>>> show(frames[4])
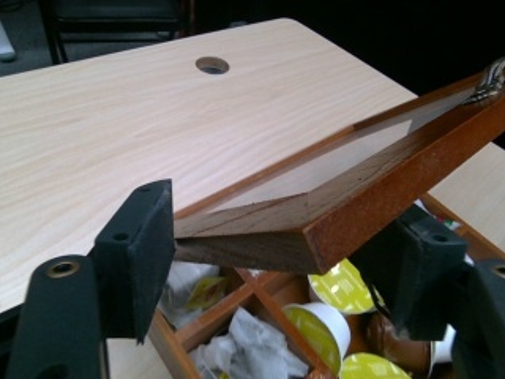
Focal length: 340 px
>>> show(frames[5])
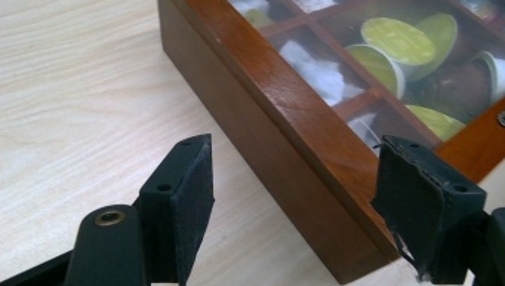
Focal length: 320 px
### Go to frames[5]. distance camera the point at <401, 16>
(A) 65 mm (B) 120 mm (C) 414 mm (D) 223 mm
D

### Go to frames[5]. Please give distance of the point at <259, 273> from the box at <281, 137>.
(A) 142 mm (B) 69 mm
B

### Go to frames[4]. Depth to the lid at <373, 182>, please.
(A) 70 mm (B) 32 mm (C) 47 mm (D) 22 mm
A

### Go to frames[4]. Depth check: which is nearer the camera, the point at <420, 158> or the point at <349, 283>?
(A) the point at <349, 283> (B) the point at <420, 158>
B

